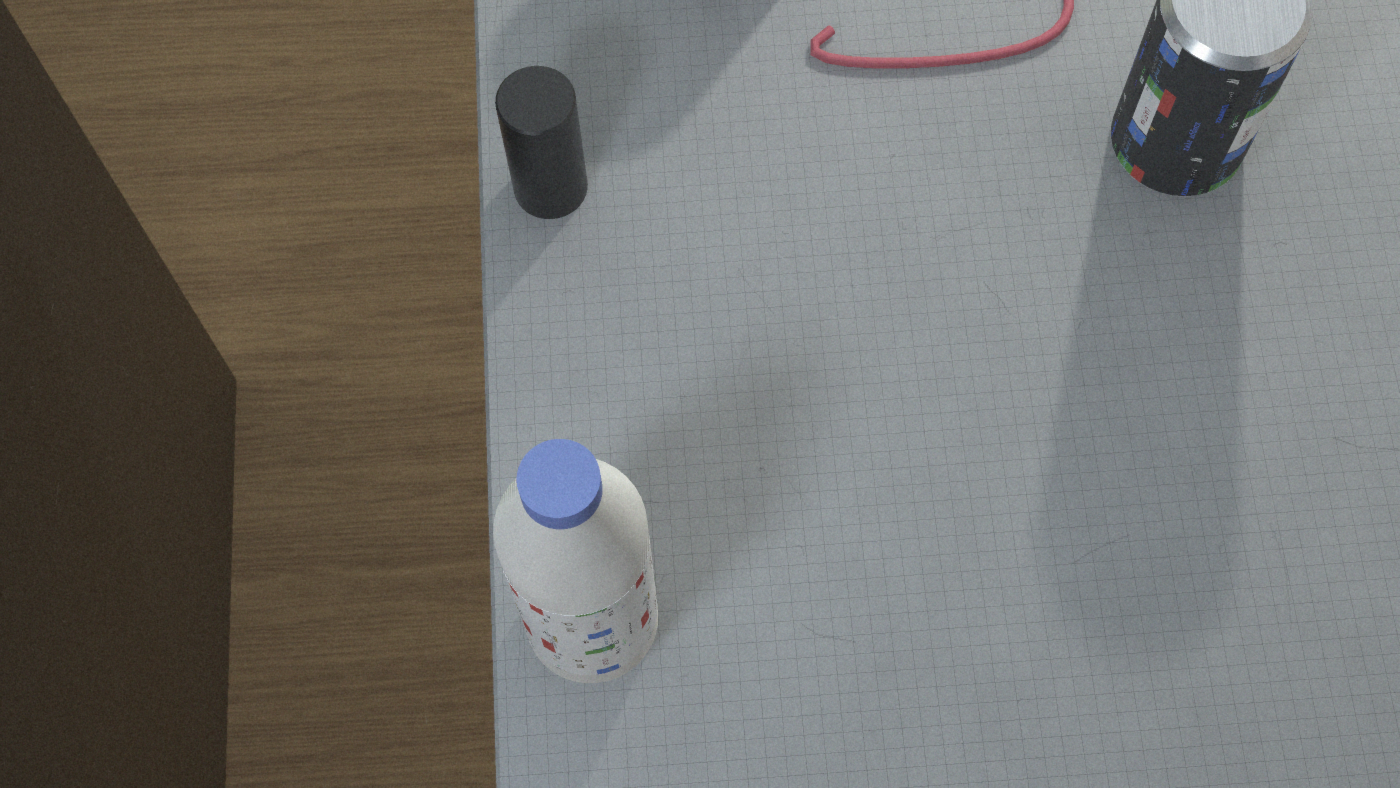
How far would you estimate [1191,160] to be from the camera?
87.6 cm

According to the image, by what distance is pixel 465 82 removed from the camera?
2010 millimetres

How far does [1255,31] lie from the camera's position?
0.806 m

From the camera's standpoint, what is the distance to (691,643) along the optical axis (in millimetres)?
830

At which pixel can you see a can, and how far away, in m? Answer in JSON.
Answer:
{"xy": [1203, 89], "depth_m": 0.823}

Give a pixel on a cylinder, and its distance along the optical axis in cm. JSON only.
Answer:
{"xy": [542, 141], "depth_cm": 84.3}

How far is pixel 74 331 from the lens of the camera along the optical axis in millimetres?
1374

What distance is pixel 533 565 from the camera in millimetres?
697

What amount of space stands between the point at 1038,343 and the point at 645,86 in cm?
23.6

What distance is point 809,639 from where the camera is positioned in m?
0.830

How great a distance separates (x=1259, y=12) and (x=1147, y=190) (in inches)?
4.97

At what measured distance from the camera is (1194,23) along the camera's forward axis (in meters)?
0.808

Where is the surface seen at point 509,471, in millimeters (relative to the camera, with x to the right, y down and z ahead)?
(-88, 36, 863)

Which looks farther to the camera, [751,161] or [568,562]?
[751,161]

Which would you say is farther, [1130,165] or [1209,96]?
[1130,165]

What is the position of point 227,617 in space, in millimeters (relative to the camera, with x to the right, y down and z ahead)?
(-449, 212, 1774)

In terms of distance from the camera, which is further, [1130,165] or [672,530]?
[1130,165]

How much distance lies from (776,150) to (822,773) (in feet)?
1.013

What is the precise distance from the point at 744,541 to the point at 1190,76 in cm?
28.5
